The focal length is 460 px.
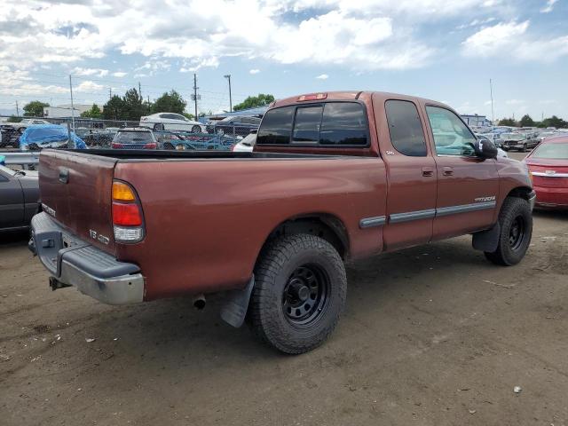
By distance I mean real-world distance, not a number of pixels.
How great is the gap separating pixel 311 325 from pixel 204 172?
4.65 feet

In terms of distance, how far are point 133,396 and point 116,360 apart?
0.53m

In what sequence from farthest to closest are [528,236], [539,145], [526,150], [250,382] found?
[526,150], [539,145], [528,236], [250,382]

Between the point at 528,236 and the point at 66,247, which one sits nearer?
the point at 66,247

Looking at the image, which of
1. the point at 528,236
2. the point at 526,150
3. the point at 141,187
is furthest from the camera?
the point at 526,150

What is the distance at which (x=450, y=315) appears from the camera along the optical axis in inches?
161

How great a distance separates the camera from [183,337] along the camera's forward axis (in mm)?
3654

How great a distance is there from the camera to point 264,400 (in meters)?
2.78

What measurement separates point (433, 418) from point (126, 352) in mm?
2181

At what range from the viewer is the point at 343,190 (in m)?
3.42

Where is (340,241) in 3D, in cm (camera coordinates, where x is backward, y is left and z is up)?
(-373, -46, -24)

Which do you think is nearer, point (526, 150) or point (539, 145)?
point (539, 145)

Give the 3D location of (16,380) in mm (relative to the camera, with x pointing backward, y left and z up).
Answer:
(-3008, 1763, -1102)

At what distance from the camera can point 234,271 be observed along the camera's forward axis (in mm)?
2879

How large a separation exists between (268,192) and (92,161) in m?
1.10

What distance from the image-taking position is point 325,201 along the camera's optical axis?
3.31m

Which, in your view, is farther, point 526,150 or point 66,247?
point 526,150

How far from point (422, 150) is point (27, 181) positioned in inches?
217

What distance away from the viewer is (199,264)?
2.74m

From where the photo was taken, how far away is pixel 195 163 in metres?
2.69

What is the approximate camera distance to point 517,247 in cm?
563

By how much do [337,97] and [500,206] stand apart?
243 cm

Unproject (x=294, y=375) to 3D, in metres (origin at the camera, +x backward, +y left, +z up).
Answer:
(-3.07, -0.07, -1.10)
